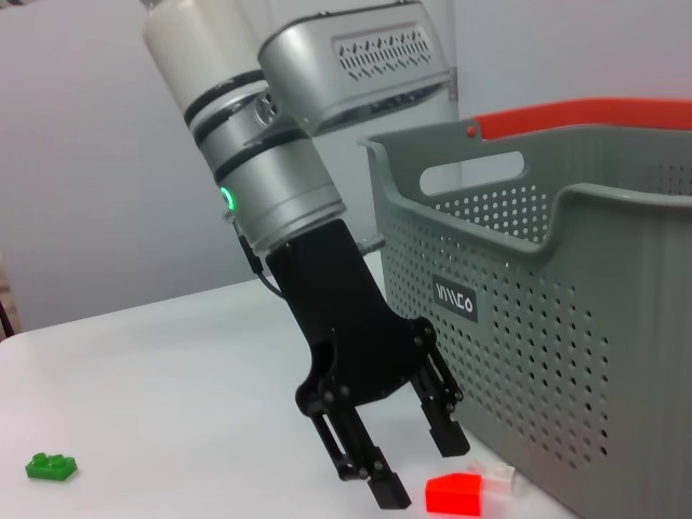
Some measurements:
The red block located at (x=455, y=492) appears at a camera distance of 15.3in.
The spot at pixel (x=395, y=81) appears at a camera distance of 12.7in.
The bin located at (x=562, y=356) appears at a camera distance of 13.6in.
The spot at pixel (x=98, y=366) appears at a camera distance of 25.6in.
The spot at pixel (x=69, y=325) appears at a camera distance of 30.2in.
The spot at pixel (x=541, y=295) appears at a camera distance of 13.7in.
